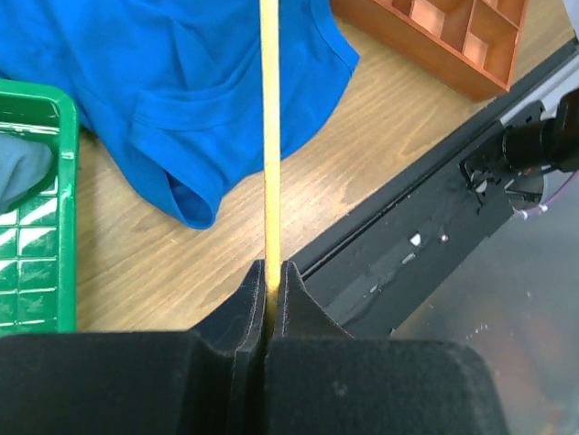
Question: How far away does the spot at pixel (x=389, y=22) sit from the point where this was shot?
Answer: 0.399 m.

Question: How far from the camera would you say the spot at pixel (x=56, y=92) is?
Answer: 0.248 m.

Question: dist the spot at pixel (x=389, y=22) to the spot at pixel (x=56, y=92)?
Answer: 0.339 m.

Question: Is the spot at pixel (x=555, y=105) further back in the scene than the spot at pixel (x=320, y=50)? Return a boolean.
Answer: True

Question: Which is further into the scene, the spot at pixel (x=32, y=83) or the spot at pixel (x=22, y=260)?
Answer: The spot at pixel (x=22, y=260).

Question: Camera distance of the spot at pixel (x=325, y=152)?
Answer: 0.402 m.

